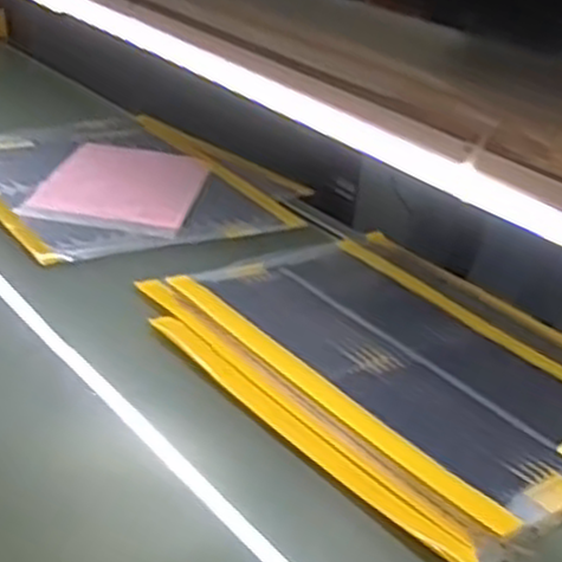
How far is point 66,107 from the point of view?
2.31 meters

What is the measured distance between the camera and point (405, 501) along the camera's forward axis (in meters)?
0.71

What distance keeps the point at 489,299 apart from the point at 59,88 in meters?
1.53

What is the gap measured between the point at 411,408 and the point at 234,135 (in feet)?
5.76

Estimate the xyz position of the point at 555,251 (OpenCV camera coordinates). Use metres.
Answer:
(0.488, -0.052, 1.488)

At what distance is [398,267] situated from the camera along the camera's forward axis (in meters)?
1.15

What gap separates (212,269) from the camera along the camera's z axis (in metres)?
1.10

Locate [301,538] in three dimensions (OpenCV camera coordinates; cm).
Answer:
(2.0, 25.8, 82.0)

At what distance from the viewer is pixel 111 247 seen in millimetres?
1129

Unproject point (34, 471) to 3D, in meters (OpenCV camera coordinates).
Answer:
(-0.193, 0.150, 0.664)

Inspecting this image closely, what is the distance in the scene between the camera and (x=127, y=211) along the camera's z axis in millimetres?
1257

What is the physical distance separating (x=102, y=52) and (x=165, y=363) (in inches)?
61.65

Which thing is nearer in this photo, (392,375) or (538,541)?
(538,541)

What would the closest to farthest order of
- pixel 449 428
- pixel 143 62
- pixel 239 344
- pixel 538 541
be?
1. pixel 538 541
2. pixel 449 428
3. pixel 239 344
4. pixel 143 62

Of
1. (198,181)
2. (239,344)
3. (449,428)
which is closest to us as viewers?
(449,428)

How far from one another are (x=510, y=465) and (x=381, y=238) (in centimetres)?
54.2

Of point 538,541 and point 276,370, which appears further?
point 276,370

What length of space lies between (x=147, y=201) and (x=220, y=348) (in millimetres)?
427

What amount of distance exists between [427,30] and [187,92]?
975mm

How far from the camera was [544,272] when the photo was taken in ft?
4.90

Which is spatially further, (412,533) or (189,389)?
(189,389)

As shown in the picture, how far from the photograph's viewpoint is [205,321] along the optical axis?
97.2 centimetres

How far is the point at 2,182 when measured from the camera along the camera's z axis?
1.29 m
